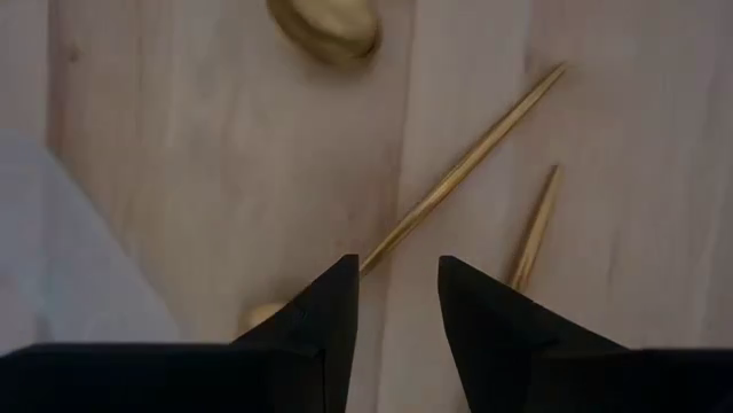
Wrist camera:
[request] How far does the gold handle located at (464,168) sit from the gripper fingertips (mm)?
[reply] The gold handle located at (464,168) sits 62 millimeters from the gripper's fingertips.
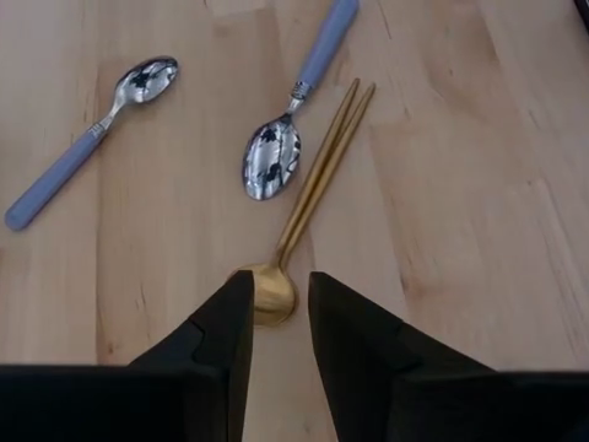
[request] How far does the lavender-handled silver spoon located at (293,104) sit from the gripper fingertips (mm)?
[reply] The lavender-handled silver spoon located at (293,104) sits 187 millimeters from the gripper's fingertips.
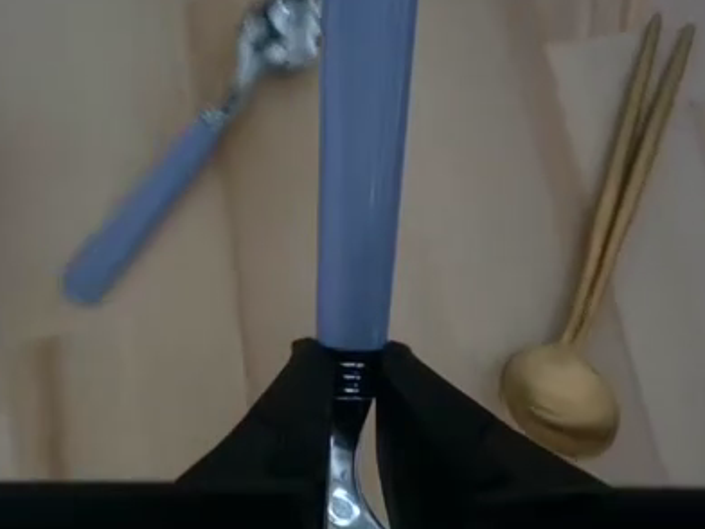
[request] How far does the blue-handled spoon located at (367,144) sit from the gripper fingertips (mm)?
[reply] The blue-handled spoon located at (367,144) sits 44 millimeters from the gripper's fingertips.
